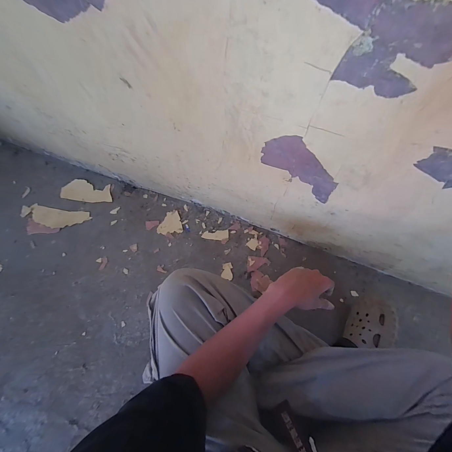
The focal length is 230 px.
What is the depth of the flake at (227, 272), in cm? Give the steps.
Opposite edges: (228, 262), (229, 280)
Actual size ≈ 5.6 cm
Size in pixels = √((229 − 228)² + (280 − 262)²) = 18 px
Distance = focal length × actual size / size in pixels = 230 × 5.6 / 18 = 71.6 cm
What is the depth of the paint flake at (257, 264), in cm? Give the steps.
Opposite edges: (247, 263), (269, 263)
Actual size ≈ 6.8 cm
Size in pixels = 269 − 247 = 22 px
Distance = focal length × actual size / size in pixels = 230 × 6.8 / 22 = 71.1 cm
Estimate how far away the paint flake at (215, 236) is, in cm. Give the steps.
Opposite edges: (201, 237), (228, 235)
Actual size ≈ 8.9 cm
Size in pixels = √((228 − 201)² + (237 − 235)²) = 27 px
Distance = focal length × actual size / size in pixels = 230 × 8.9 / 27 = 75.8 cm
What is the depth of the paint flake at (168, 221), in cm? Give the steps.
Opposite edges: (156, 230), (183, 230)
Actual size ≈ 9.0 cm
Size in pixels = 183 − 156 = 27 px
Distance = focal length × actual size / size in pixels = 230 × 9.0 / 27 = 76.7 cm
